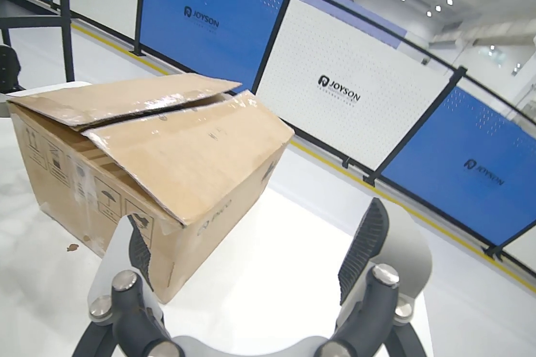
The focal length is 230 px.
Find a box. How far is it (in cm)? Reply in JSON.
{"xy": [174, 153], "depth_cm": 23.5}
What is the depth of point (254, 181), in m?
0.337
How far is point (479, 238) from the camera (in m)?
2.347
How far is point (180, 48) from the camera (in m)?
2.449
